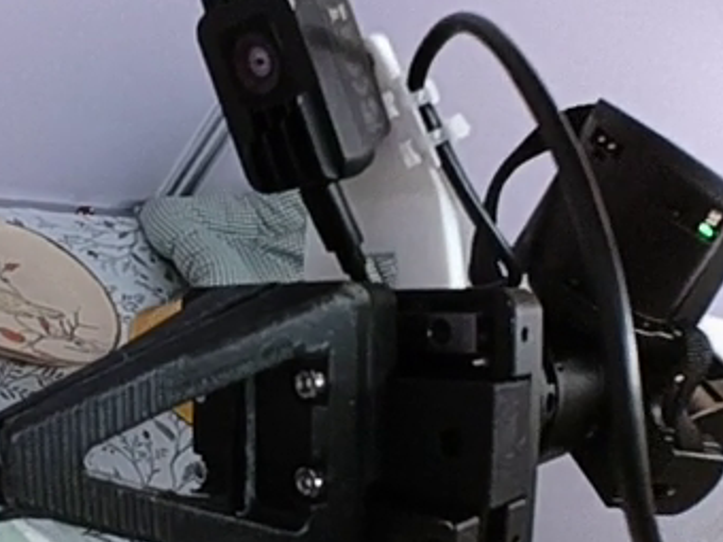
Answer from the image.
- nearer the camera, the spot at pixel <118, 190> or the spot at pixel <22, 498>: The spot at pixel <22, 498>
- camera-to-spot at pixel <171, 534> distance: 5 in
- more distant: the spot at pixel <22, 383> or the spot at pixel <160, 281>: The spot at pixel <160, 281>
- the spot at pixel <122, 273> depth: 30 in
